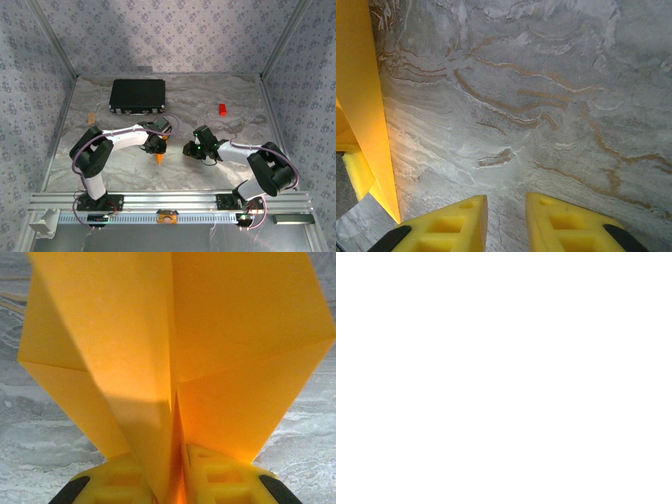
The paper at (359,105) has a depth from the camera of 13.7 centimeters.
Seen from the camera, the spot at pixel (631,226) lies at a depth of 7.1 centimeters.
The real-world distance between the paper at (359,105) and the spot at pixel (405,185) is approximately 7.0 centimeters.
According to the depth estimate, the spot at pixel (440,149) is 12.7 centimeters from the camera.
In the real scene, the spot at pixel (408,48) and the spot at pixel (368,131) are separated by 6.6 centimeters, point to point.
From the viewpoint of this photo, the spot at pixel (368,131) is 14.4 centimeters away.
